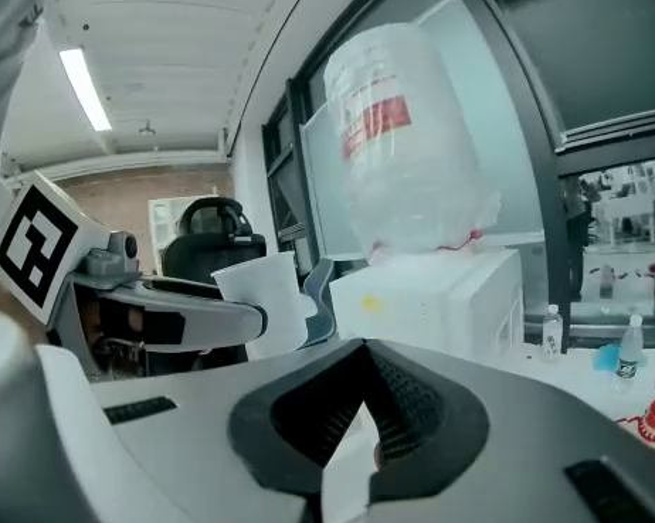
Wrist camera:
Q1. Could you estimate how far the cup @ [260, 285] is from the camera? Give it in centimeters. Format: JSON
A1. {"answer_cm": 15.9}

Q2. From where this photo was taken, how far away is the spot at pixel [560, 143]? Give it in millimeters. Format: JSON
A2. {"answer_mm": 350}

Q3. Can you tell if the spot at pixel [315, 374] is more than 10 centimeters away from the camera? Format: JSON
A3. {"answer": false}

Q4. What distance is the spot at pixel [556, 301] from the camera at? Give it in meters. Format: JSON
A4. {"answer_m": 0.456}

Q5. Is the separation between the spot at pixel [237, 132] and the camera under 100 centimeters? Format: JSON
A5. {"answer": false}

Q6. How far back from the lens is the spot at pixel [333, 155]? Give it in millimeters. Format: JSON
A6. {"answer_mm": 1480}

